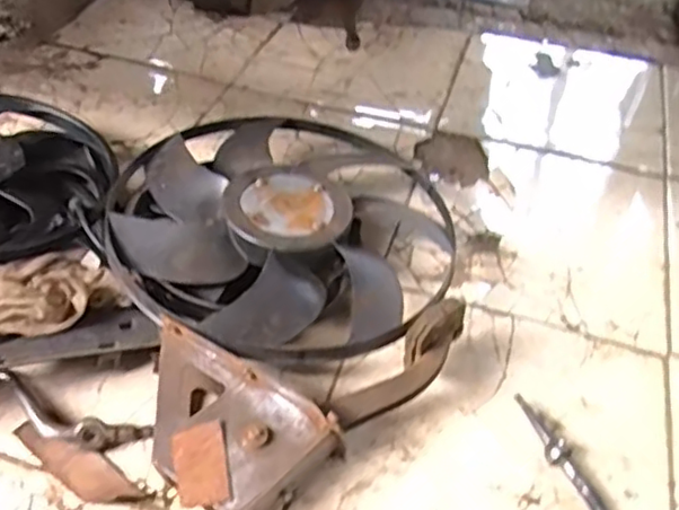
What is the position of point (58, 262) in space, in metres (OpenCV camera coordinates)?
(-0.344, 0.009, 0.862)

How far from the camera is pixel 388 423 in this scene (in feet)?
2.68

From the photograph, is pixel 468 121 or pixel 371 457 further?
pixel 468 121

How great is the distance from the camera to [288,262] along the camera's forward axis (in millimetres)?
867

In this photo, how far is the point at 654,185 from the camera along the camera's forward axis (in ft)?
3.64

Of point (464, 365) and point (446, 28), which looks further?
point (446, 28)

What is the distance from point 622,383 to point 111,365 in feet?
2.02

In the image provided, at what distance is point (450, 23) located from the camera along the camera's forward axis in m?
1.45

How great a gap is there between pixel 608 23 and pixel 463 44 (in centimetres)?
32.5

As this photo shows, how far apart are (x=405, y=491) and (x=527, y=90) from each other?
802 millimetres

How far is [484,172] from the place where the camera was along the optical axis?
1.15 m

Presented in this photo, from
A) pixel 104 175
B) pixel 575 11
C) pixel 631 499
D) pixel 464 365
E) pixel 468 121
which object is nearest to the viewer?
pixel 631 499

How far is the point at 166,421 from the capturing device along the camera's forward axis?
74.1 centimetres

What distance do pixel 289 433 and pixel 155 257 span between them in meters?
0.28

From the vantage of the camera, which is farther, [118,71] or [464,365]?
[118,71]

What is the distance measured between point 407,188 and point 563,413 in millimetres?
430

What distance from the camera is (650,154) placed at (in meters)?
1.16

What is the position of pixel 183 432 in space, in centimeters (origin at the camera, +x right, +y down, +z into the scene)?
(-16.1, 18.3, 72.7)

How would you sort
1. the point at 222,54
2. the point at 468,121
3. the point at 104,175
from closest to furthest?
1. the point at 104,175
2. the point at 468,121
3. the point at 222,54

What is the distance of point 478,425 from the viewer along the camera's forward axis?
822 mm

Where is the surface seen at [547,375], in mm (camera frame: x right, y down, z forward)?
(258, 149, 873)

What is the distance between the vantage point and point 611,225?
1.06 metres

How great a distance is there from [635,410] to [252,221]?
51.9cm
